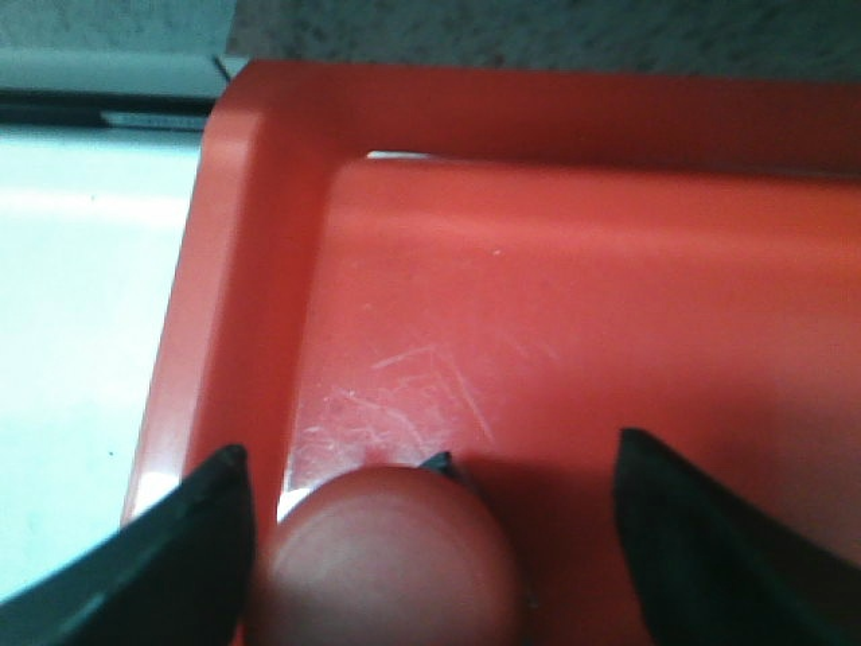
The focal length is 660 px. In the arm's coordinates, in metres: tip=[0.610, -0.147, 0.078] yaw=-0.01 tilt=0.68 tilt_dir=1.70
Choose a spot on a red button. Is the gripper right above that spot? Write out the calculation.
Red button: pixel (397, 557)
Going straight down, the gripper lands at: (442, 489)
Gap right in the image ~ -0.004 m
Gap up in the image ~ -0.009 m
Image right, in the arm's axes = (cos(yaw), sin(yaw)) = (cos(-0.01), sin(-0.01)) = (1.000, -0.010)
Image up, in the arm's axes = (-sin(yaw), cos(yaw)) = (0.010, 1.000)
Move = gap right * image right + gap up * image up = -0.004 * (1.000, -0.010) + (-0.009) * (0.010, 1.000) = (-0.004, -0.009) m
Goal = tip + move = (0.610, -0.147) + (-0.004, -0.009) = (0.606, -0.156) m
Length of the move = sqrt((-0.004)**2 + (-0.009)**2) = 0.010 m
Lined up (within 0.02 m)? 0.010 < 0.02, so yes
